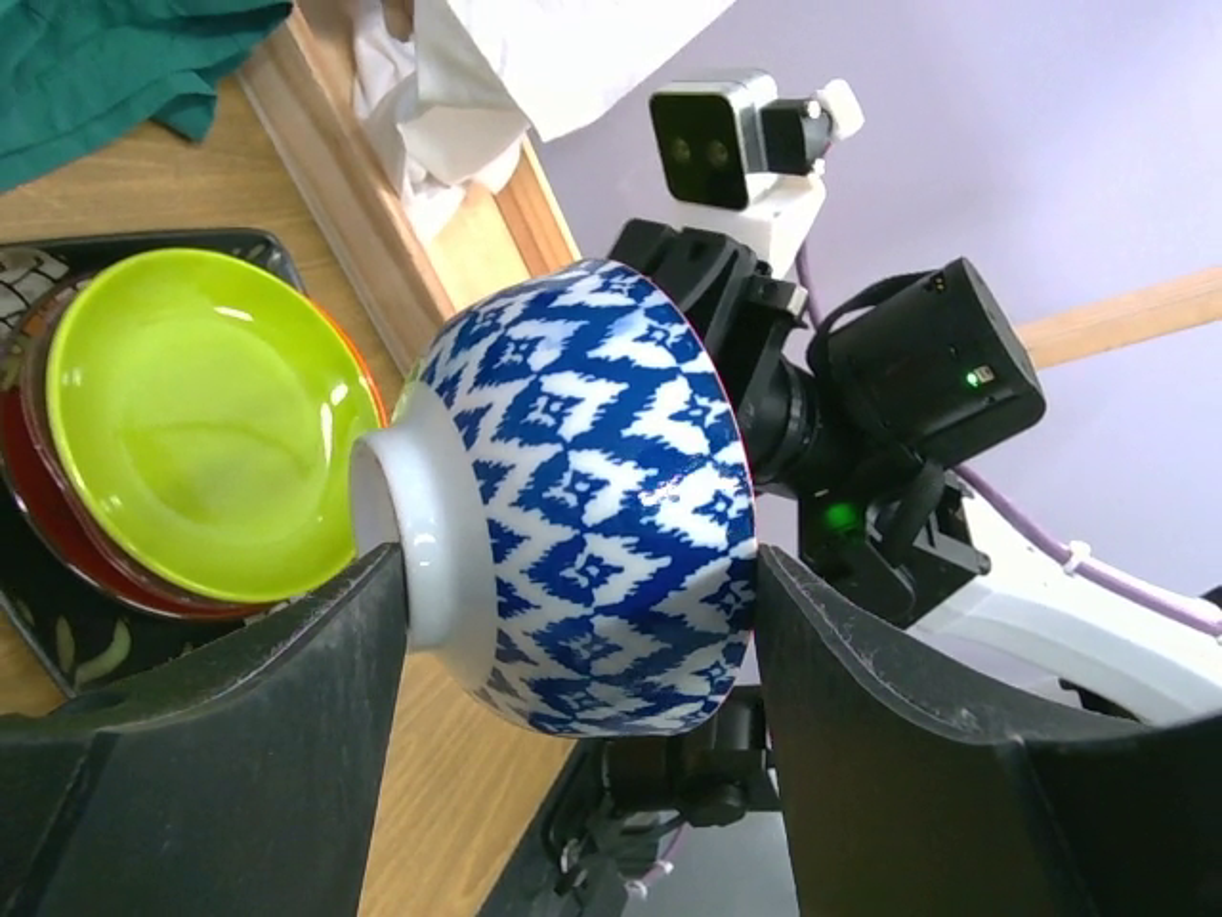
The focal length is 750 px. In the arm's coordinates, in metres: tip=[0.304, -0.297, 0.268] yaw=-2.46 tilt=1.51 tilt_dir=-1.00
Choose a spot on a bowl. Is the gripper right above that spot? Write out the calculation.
Bowl: pixel (558, 476)
Where the gripper would land: (583, 561)
Error right in the image ≈ -0.024 m
Error up in the image ≈ 0.003 m
Image right, in the arm's axes = (cos(yaw), sin(yaw)) = (cos(-2.46), sin(-2.46)) = (-0.777, -0.630)
Image up, in the arm's axes = (-sin(yaw), cos(yaw)) = (0.630, -0.777)
Move = error right * image right + error up * image up = -0.024 * (-0.777, -0.630) + 0.003 * (0.630, -0.777) = (0.021, 0.013) m
Goal = tip + move = (0.304, -0.297) + (0.021, 0.013) = (0.325, -0.284) m
Length of the move = sqrt(0.021^2 + 0.013^2) = 0.025 m
Lined up (within 0.02 m)? 0.025 >= 0.02, so no
